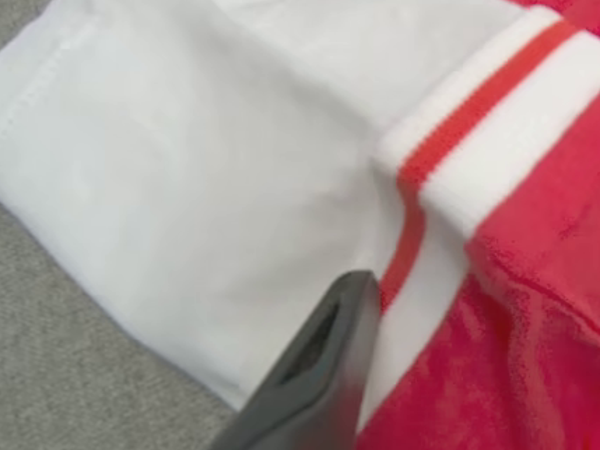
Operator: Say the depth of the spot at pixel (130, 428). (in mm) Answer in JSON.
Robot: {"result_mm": 156}
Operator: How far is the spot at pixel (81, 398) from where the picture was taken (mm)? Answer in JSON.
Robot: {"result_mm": 162}
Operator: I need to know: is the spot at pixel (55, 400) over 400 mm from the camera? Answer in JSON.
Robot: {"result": false}
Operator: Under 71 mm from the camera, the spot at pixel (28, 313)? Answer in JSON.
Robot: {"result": false}
